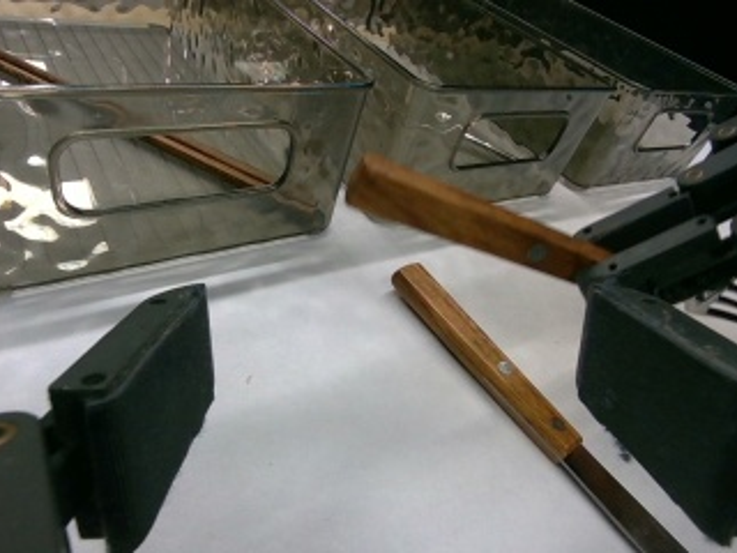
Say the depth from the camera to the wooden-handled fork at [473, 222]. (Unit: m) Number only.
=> 0.153
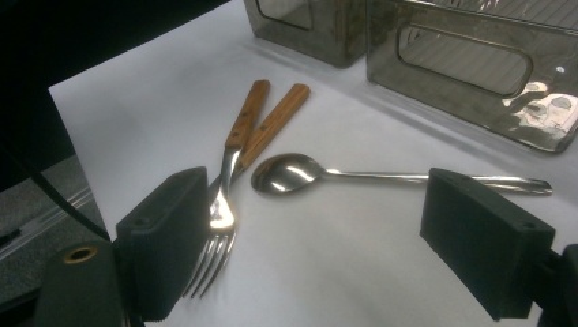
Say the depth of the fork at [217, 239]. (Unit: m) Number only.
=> 0.188
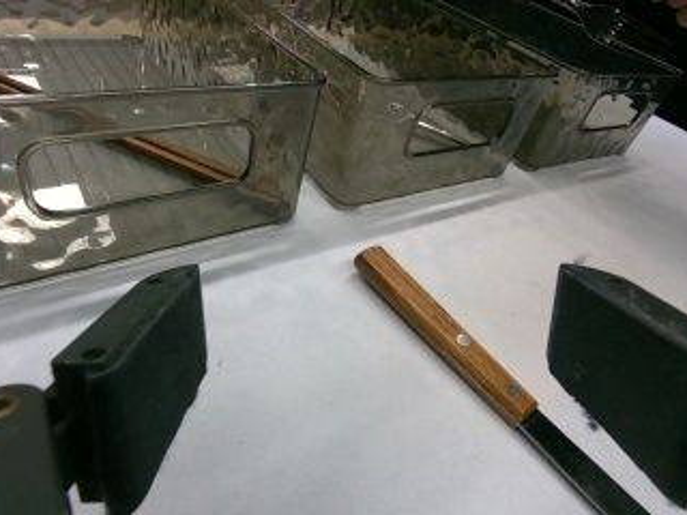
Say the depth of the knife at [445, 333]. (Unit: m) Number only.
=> 0.192
